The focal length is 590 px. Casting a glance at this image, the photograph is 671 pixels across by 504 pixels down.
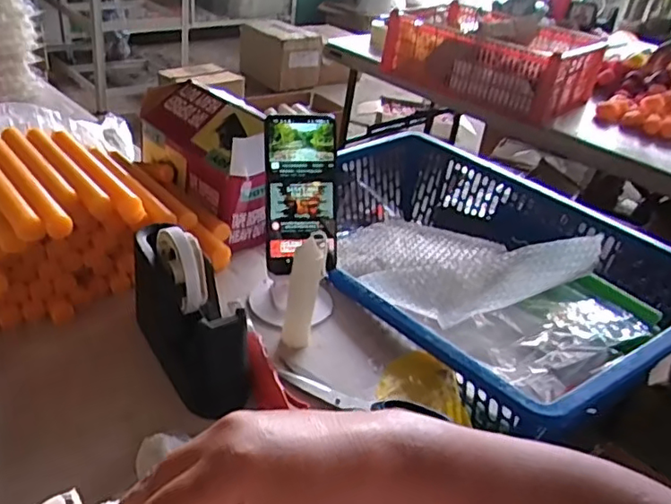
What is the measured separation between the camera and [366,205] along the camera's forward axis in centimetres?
108.8

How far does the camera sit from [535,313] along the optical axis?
0.804 m

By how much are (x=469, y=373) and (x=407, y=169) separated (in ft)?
1.901

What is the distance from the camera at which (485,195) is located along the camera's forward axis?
40.24 inches

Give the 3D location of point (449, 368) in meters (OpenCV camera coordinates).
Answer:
(0.115, 0.118, 0.611)

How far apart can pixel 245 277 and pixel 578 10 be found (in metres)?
2.178

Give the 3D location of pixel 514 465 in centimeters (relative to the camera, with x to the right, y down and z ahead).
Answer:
(8.6, 10.3, 29.2)

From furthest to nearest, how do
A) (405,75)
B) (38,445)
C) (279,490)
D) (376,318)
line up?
(405,75) → (376,318) → (38,445) → (279,490)

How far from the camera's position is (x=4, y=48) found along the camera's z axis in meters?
1.045

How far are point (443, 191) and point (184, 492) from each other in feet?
2.972

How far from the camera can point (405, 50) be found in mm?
1527

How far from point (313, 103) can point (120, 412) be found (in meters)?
2.347

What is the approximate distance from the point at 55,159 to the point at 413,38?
1.106 meters

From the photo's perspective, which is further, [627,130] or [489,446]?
[627,130]

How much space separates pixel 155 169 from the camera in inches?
29.88

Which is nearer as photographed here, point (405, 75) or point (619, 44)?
point (405, 75)

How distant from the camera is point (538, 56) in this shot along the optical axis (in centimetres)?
132.3

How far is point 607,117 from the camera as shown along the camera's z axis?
146.8 centimetres

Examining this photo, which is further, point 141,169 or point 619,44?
point 619,44

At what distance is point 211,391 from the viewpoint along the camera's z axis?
20.55 inches

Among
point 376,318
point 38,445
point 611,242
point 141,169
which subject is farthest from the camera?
point 611,242

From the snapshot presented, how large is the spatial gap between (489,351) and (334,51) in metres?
1.306

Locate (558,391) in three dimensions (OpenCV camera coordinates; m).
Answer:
(0.262, 0.164, 0.717)
